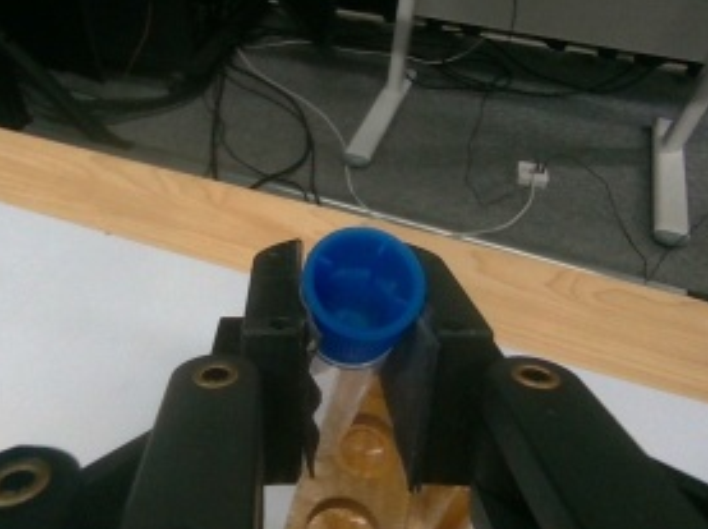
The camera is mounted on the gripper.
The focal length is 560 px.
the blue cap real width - 1.9 cm
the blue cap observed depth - 9.7 cm
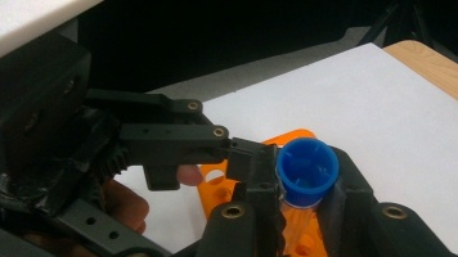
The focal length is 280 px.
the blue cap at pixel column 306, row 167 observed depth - 9.4 cm
